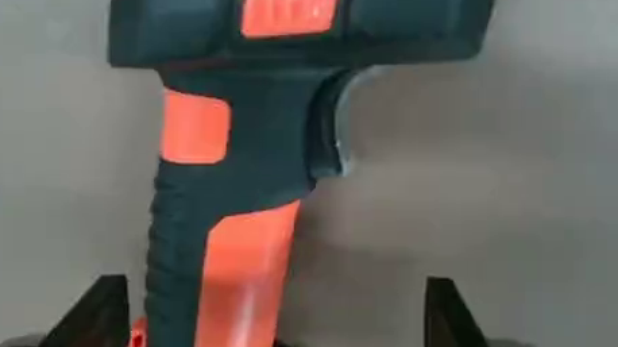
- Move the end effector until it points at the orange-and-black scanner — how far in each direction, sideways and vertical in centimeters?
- I'd say 0.2 centimeters left and 7.7 centimeters up.
